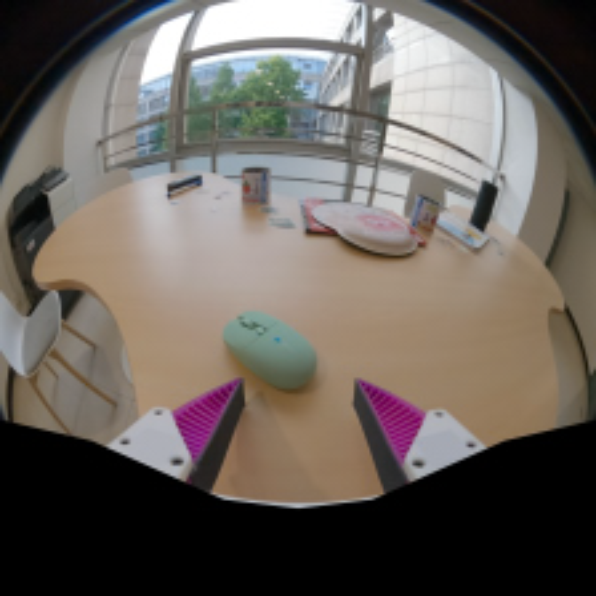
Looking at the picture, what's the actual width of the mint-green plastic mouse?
~5.5 cm
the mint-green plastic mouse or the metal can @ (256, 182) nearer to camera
The mint-green plastic mouse
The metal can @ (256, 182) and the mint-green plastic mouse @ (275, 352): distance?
~43.1 cm
